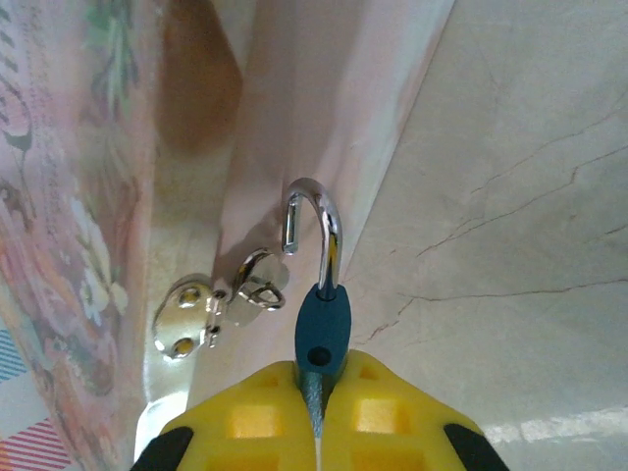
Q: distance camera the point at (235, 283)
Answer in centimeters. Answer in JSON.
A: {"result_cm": 9.1}
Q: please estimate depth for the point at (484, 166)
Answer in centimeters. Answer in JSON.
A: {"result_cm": 10.8}
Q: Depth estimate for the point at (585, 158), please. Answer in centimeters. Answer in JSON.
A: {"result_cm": 9.2}
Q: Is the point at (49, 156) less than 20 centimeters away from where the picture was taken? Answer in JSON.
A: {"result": true}
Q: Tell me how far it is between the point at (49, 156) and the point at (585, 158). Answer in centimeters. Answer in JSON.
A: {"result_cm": 13.1}
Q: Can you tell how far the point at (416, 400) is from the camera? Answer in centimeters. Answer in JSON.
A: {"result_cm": 7.0}
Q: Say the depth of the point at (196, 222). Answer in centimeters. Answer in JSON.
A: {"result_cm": 7.4}
